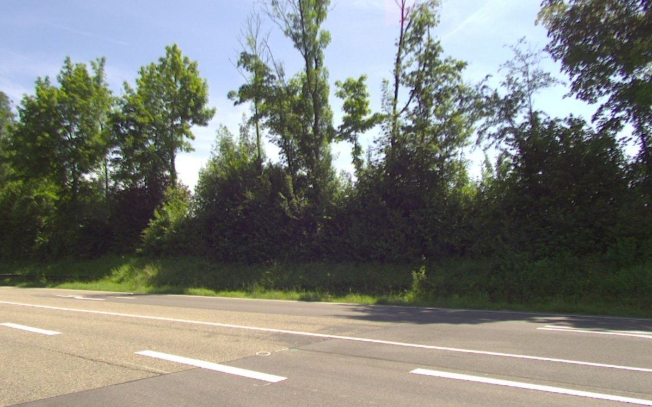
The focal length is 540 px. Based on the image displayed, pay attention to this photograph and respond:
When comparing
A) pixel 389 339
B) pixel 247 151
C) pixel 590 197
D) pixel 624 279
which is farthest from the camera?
pixel 247 151

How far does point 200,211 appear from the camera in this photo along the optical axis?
96.5 ft

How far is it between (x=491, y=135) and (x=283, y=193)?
9.95 meters

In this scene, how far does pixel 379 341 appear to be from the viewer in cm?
885

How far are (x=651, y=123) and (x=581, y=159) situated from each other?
2643 millimetres

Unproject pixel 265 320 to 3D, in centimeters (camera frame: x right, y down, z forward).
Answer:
(-140, 263, 1234)

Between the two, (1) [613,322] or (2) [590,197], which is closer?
(1) [613,322]

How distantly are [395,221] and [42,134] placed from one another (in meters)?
26.2

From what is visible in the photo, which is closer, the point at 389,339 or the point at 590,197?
the point at 389,339

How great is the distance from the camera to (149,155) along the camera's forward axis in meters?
34.0

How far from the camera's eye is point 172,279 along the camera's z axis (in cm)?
2834

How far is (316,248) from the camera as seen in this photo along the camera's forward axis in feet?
80.4

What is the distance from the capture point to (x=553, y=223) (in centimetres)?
1916

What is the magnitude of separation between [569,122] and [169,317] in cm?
1529

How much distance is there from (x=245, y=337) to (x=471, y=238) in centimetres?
1249

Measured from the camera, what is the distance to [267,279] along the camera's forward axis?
2443cm

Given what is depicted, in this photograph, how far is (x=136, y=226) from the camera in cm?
3432

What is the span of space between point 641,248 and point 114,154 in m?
29.3

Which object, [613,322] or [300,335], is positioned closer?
[300,335]

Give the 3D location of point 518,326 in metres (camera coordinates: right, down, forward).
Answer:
(3.84, 2.41, 10.95)

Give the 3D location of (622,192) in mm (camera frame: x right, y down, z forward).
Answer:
(9638, -323, 18469)

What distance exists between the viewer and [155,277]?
29.1 m

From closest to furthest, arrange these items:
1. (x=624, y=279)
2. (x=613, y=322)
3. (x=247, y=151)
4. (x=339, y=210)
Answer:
(x=613, y=322) < (x=624, y=279) < (x=339, y=210) < (x=247, y=151)
